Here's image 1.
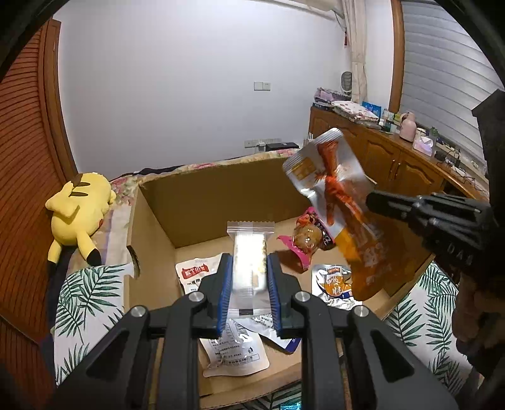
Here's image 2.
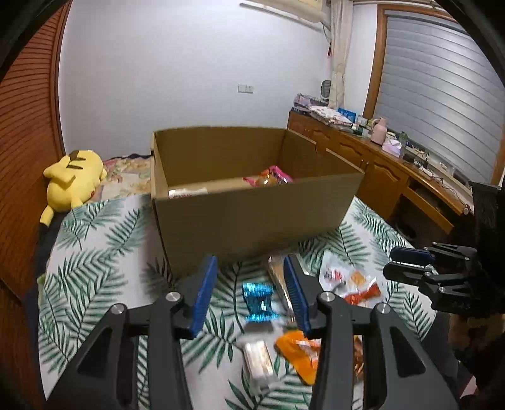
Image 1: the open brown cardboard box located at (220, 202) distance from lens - 0.3 m
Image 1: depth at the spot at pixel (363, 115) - 1.3 m
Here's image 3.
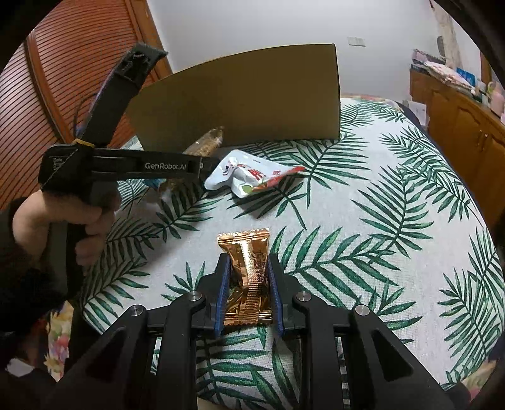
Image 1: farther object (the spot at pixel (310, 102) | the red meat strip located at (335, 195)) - the spot at pixel (310, 102)
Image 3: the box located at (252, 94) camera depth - 0.2 m
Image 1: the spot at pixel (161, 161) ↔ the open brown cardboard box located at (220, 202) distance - 1.7 m
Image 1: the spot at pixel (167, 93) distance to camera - 1.3 m
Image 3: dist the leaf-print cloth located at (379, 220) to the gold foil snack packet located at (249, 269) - 0.1 m
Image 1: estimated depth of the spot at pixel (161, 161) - 1.7 m
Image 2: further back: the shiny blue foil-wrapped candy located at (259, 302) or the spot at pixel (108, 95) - the spot at pixel (108, 95)
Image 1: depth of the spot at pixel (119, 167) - 1.6 m
